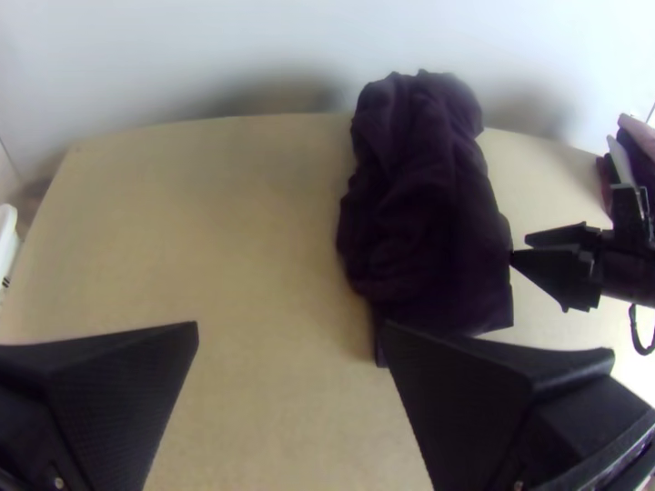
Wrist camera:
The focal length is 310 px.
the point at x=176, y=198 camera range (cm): 33.7
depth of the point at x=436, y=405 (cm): 7.4
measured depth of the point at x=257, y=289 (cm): 28.5
